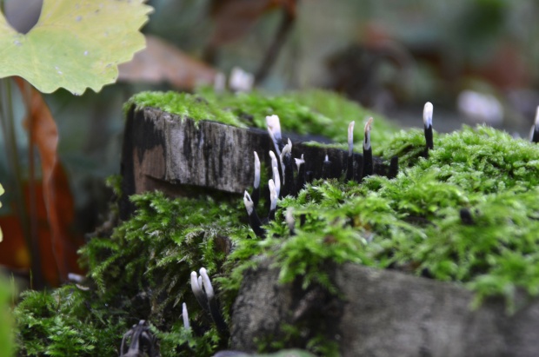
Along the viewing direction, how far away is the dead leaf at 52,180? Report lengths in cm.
About 55.0 cm.

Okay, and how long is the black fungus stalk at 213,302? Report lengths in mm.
About 34 mm.

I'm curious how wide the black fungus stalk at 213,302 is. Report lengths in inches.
About 0.2 in, judging by the image.

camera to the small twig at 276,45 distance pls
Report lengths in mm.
Its depth is about 791 mm.

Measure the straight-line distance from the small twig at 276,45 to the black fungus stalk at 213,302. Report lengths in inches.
Looks like 16.8 in.

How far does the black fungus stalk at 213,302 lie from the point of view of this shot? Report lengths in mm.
Around 412 mm.

